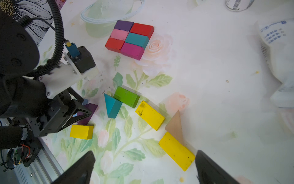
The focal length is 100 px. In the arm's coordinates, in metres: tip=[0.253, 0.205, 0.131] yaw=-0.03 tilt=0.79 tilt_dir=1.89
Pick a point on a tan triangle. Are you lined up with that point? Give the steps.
Tan triangle: pixel (175, 126)
Going straight down, the gripper lands at: (163, 140)
Error right in the image ≈ 0.023 m
Error up in the image ≈ 0.025 m
Image right, in the arm's axes = (cos(yaw), sin(yaw)) = (cos(-0.03), sin(-0.03)) = (1.000, -0.030)
Image up, in the arm's axes = (-sin(yaw), cos(yaw)) = (0.030, 1.000)
Move = error right × image right + error up × image up = 0.023 × (1.000, -0.030) + 0.025 × (0.030, 1.000) = (0.024, 0.024) m
Goal = tip + move = (0.253, 0.205) + (0.024, 0.024) = (0.277, 0.229) m
Distance to move = √(0.024² + 0.024²) = 0.034 m
Lined up (within 0.02 m)? 0.034 ≥ 0.02, so no
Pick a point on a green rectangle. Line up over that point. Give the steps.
Green rectangle: pixel (126, 96)
Going straight down, the gripper lands at: (163, 140)
Error right in the image ≈ -0.083 m
Error up in the image ≈ 0.087 m
Image right, in the arm's axes = (cos(yaw), sin(yaw)) = (cos(-0.03), sin(-0.03)) = (1.000, -0.030)
Image up, in the arm's axes = (-sin(yaw), cos(yaw)) = (0.030, 1.000)
Move = error right × image right + error up × image up = -0.083 × (1.000, -0.030) + 0.087 × (0.030, 1.000) = (-0.080, 0.089) m
Goal = tip + move = (0.253, 0.205) + (-0.080, 0.089) = (0.173, 0.294) m
Distance to move = √((-0.080)² + 0.089²) = 0.120 m
Lined up before moving (within 0.02 m)? 0.120 ≥ 0.02, so no
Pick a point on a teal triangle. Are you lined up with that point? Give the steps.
Teal triangle: pixel (111, 105)
Going straight down, the gripper lands at: (163, 140)
Error right in the image ≈ -0.110 m
Error up in the image ≈ 0.066 m
Image right, in the arm's axes = (cos(yaw), sin(yaw)) = (cos(-0.03), sin(-0.03)) = (1.000, -0.030)
Image up, in the arm's axes = (-sin(yaw), cos(yaw)) = (0.030, 1.000)
Move = error right × image right + error up × image up = -0.110 × (1.000, -0.030) + 0.066 × (0.030, 1.000) = (-0.108, 0.069) m
Goal = tip + move = (0.253, 0.205) + (-0.108, 0.069) = (0.145, 0.274) m
Distance to move = √((-0.108)² + 0.069²) = 0.128 m
Lined up (within 0.02 m)? 0.128 ≥ 0.02, so no
